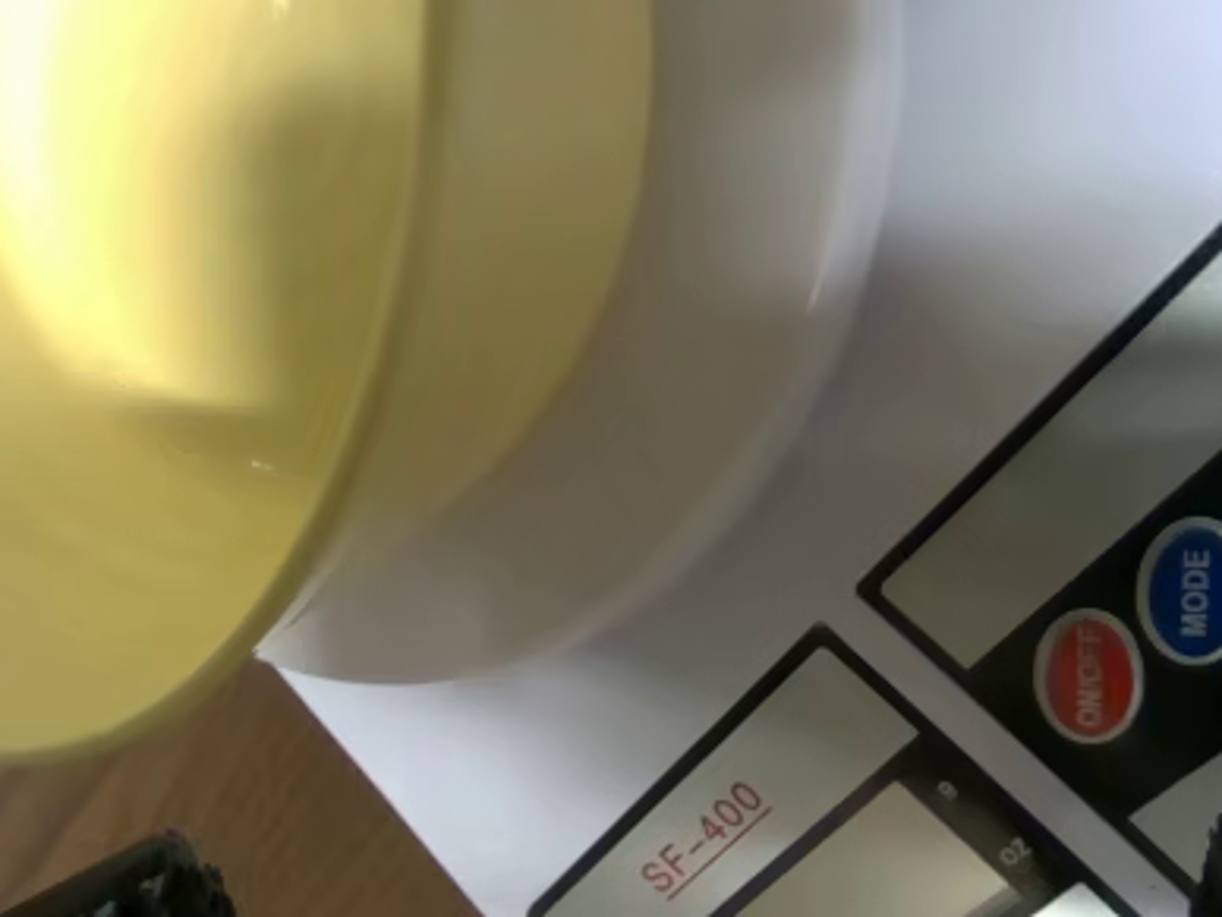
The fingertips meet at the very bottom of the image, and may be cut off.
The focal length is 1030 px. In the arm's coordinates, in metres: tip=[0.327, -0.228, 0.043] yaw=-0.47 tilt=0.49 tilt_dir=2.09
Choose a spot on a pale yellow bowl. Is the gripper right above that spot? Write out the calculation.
Pale yellow bowl: pixel (64, 231)
Spot straight below the gripper: (810, 778)
Gap right in the picture ≈ -0.089 m
Gap up in the picture ≈ 0.064 m
Picture right, in the arm's axes = (cos(yaw), sin(yaw)) = (cos(-0.47), sin(-0.47)) = (0.892, -0.453)
Picture up, in the arm's axes = (-sin(yaw), cos(yaw)) = (0.453, 0.892)
Move = gap right · picture right + gap up · picture up = -0.089 · (0.892, -0.453) + 0.064 · (0.453, 0.892) = (-0.050, 0.097) m
New position = tip + move = (0.327, -0.228) + (-0.050, 0.097) = (0.277, -0.131) m
Length of the move = √((-0.050)² + 0.097²) = 0.109 m
Lined up (within 0.02 m)? 0.109 ≥ 0.02, so no
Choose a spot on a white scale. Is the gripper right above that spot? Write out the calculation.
White scale: pixel (1220, 534)
Spot straight below the gripper: (810, 778)
Gap right in the picture ≈ 0.040 m
Gap up in the picture ≈ 0.033 m
Picture right, in the arm's axes = (cos(yaw), sin(yaw)) = (cos(-0.47), sin(-0.47)) = (0.892, -0.453)
Picture up, in the arm's axes = (-sin(yaw), cos(yaw)) = (0.453, 0.892)
Move = gap right · picture right + gap up · picture up = 0.040 · (0.892, -0.453) + 0.033 · (0.453, 0.892) = (0.051, 0.011) m
New position = tip + move = (0.327, -0.228) + (0.051, 0.011) = (0.378, -0.217) m
Length of the move = √(0.051² + 0.011²) = 0.052 m
Lined up (within 0.02 m)? 0.052 ≥ 0.02, so no
